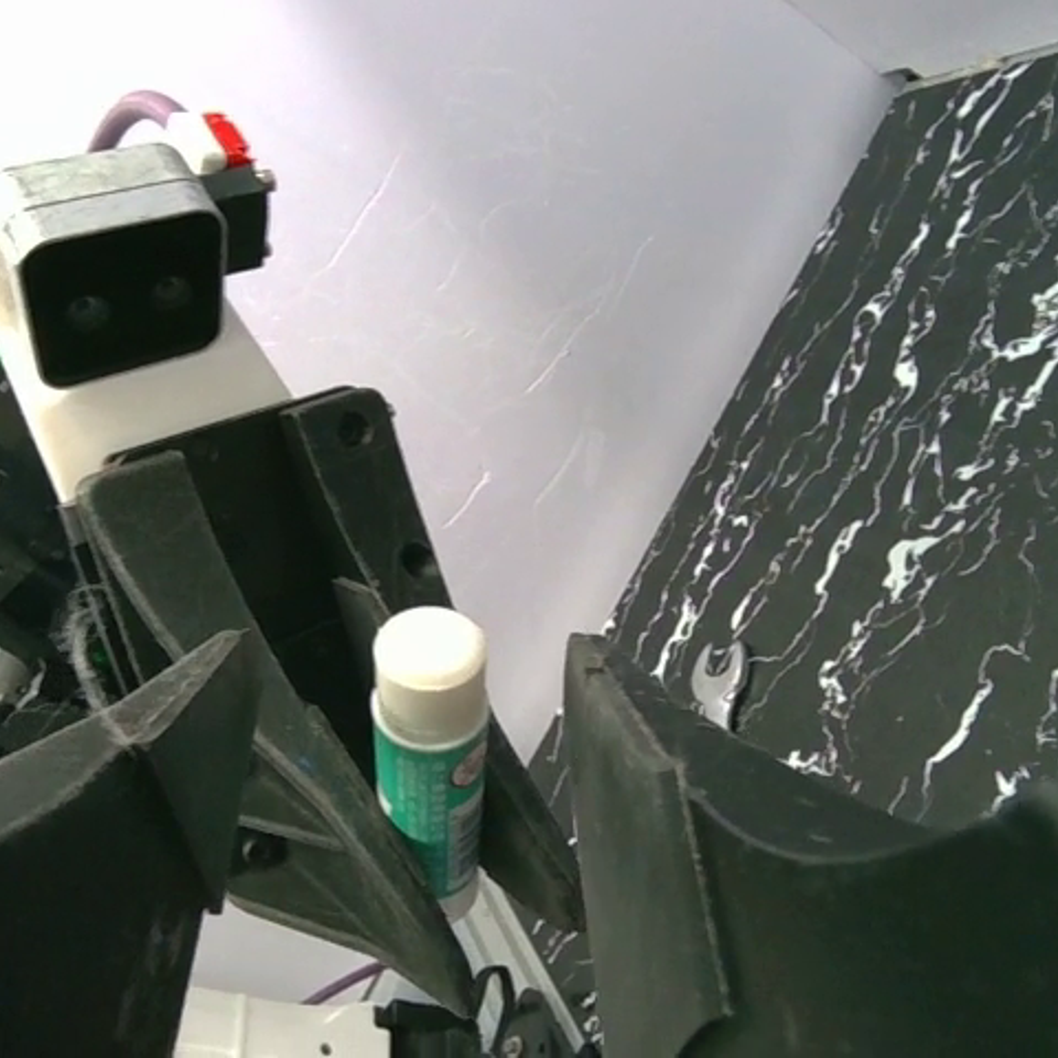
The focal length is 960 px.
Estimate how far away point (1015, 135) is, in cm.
61.8
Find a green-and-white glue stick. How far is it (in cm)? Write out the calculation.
Position in the image: (430, 706)
Edge pixels: (375, 762), (483, 762)
Span in pixels = 483 - 375 = 108 px
Real span ≈ 1.8 cm
Distance from the camera = focal length × real span / span in pixels = 960 × 1.8 / 108 = 16.0 cm
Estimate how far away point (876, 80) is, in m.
0.801
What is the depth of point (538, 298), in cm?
76.8
